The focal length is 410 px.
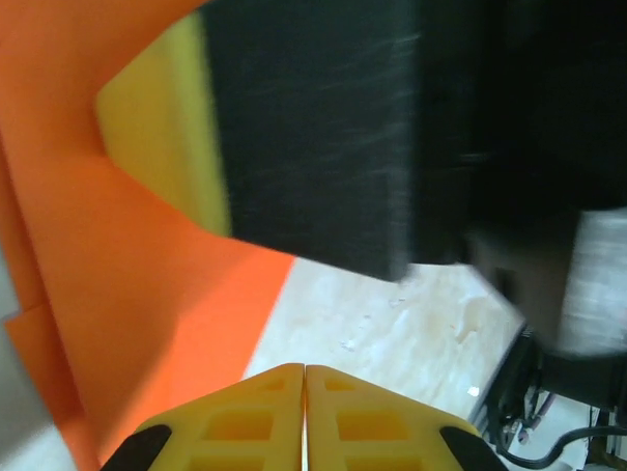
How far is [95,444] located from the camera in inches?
3.82

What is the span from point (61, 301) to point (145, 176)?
0.119ft

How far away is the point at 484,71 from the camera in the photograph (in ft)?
0.199

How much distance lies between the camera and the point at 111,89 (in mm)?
78

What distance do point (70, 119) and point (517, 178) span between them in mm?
87

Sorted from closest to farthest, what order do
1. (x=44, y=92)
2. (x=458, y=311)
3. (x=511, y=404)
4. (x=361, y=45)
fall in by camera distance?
(x=361, y=45) < (x=44, y=92) < (x=458, y=311) < (x=511, y=404)

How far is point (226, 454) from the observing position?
0.187 feet

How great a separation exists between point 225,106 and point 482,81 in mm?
38

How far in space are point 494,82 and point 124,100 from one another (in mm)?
63

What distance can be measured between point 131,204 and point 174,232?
0.045 feet

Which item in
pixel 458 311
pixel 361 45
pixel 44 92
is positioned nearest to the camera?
pixel 361 45

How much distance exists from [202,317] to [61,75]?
0.069 meters

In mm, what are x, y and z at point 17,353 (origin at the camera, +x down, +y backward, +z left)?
(25, -83, 62)

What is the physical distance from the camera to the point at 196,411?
0.221ft

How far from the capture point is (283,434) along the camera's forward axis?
6.1 cm

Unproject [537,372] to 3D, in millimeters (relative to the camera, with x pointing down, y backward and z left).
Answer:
(120, -357, -195)

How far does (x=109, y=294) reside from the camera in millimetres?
95

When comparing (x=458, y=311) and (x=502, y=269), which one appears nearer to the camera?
(x=502, y=269)

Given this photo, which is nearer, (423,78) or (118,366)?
(423,78)

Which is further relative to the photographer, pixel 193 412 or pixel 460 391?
pixel 460 391

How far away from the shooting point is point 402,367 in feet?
0.683

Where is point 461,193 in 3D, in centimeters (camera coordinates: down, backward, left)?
(-0.7, -6.9, -2.5)

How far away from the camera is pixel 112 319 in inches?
3.80
